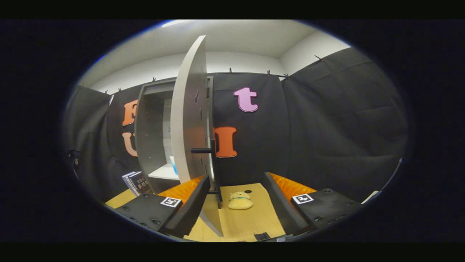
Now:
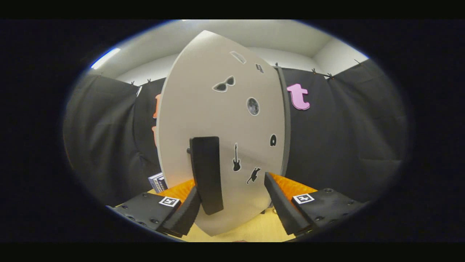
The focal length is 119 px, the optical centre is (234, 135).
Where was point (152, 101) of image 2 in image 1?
[122, 109]
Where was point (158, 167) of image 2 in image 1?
[131, 168]
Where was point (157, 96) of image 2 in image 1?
[126, 105]
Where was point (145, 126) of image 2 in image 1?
[117, 133]
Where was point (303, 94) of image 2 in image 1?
[252, 97]
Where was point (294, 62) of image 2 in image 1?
[255, 65]
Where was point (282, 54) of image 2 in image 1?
[244, 57]
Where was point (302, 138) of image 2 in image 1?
[249, 138]
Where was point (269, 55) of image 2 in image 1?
[229, 59]
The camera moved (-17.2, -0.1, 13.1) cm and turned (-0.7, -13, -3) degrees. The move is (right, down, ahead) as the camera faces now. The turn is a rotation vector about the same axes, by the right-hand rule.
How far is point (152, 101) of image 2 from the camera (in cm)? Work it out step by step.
Match in image 1: (122, 109)
Lens distortion: too large to triangulate
Depth ≈ 88.8 cm
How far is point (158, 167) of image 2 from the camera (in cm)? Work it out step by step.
Match in image 1: (131, 168)
Lens distortion: too large to triangulate
Depth ≈ 89.4 cm
